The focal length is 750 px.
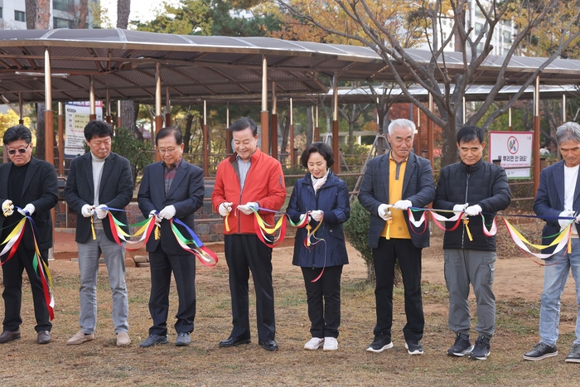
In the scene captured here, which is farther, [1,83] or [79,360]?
[1,83]

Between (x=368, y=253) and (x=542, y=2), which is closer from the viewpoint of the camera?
(x=368, y=253)

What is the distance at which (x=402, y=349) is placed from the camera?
5977 millimetres

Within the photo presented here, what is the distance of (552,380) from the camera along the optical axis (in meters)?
4.95

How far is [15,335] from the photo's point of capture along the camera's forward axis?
6.39m

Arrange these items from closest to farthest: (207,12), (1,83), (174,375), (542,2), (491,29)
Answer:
(174,375), (491,29), (542,2), (1,83), (207,12)

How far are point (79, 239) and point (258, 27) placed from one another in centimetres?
2461

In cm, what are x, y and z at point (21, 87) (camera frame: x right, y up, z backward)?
(-649, 257, -1814)

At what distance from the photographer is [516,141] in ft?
50.2

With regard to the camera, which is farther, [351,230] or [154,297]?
[351,230]

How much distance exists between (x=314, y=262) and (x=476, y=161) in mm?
1473

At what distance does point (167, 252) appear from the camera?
607 cm

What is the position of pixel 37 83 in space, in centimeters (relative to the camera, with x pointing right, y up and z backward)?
(-594, 259, -1764)

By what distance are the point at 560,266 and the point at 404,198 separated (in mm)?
1262

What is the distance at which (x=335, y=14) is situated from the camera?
2036 centimetres

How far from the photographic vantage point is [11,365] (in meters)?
5.52

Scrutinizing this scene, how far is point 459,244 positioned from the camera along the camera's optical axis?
225 inches

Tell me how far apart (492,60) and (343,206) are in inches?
406

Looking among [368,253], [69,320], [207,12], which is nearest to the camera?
[69,320]

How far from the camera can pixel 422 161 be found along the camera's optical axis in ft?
19.5

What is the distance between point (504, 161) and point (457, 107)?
4062 millimetres

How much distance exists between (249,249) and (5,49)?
8.06m

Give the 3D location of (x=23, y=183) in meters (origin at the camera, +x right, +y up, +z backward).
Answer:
(-2.23, 0.08, -6.28)
